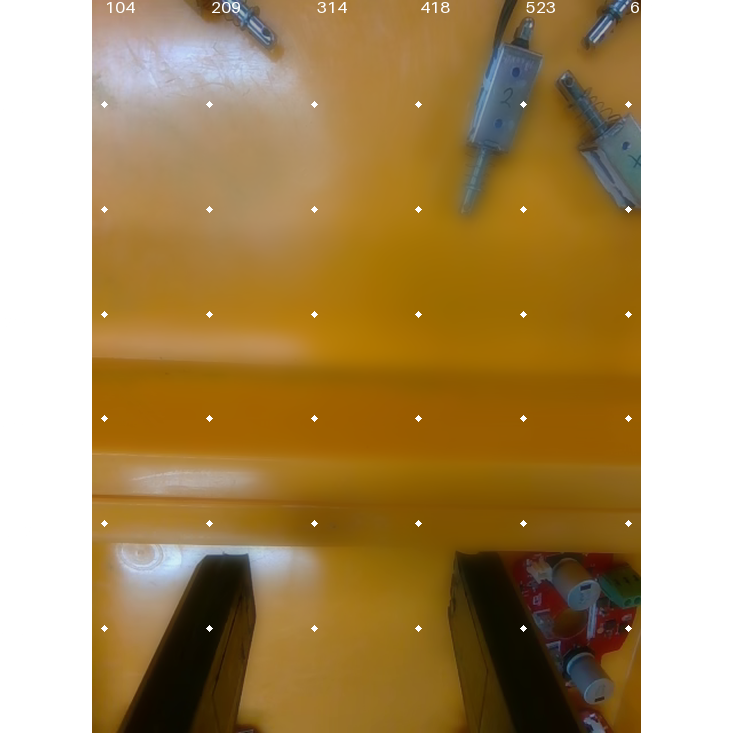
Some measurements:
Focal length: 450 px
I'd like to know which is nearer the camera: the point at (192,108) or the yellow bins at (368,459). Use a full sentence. In this photo, of the point at (192,108) and the yellow bins at (368,459), the one closer to the camera is the yellow bins at (368,459).
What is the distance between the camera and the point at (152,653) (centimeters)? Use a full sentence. The range from the camera to the point at (152,653) is 23.1 centimetres.
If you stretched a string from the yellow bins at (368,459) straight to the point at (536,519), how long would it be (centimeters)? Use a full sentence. Between the yellow bins at (368,459) and the point at (536,519), the distance is 5.4 centimetres.
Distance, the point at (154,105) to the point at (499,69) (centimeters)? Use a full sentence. As the crow flies, the point at (154,105) to the point at (499,69) is 11.8 centimetres.
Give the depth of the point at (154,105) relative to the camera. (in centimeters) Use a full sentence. From the viewpoint of this photo, the point at (154,105) is 15.6 centimetres away.
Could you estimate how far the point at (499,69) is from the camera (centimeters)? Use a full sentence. From the look of it, the point at (499,69) is 14.1 centimetres from the camera.
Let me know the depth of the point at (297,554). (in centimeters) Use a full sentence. The point at (297,554) appears at a camera distance of 21.3 centimetres.
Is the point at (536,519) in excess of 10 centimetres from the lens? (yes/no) yes
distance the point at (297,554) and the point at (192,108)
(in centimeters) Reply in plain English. Straight-line distance, the point at (297,554) to the point at (192,108): 19.2 centimetres.
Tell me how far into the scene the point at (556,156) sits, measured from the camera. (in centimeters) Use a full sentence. The z-distance from the camera to the point at (556,156) is 16.3 centimetres.
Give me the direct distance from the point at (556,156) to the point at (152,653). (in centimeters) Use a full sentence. The actual distance between the point at (556,156) and the point at (152,653) is close to 29.8 centimetres.
